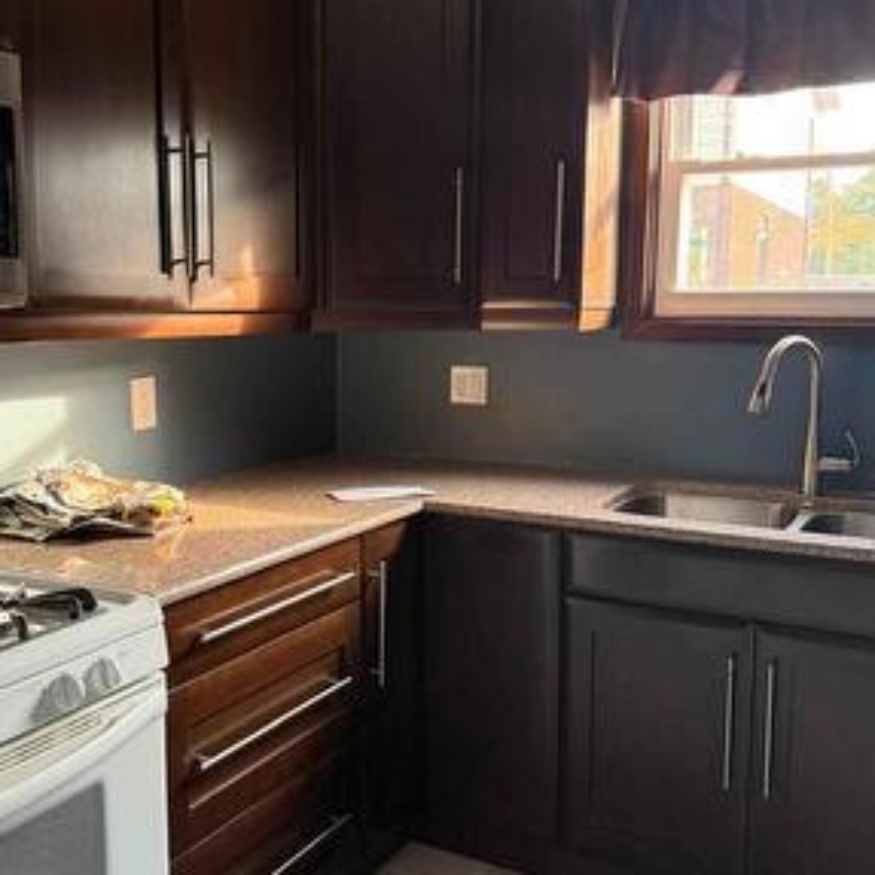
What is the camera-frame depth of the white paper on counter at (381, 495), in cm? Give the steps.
Edge pixels: (328, 496), (435, 492)
True size across the view ≈ 24.6 cm
Size in pixels = √((435 − 328)² + (496 − 492)²) = 107 px
Focal length ≈ 1040 px
Depth = focal length × true size / size in pixels = 1040 × 24.6 / 107 = 239.1 cm
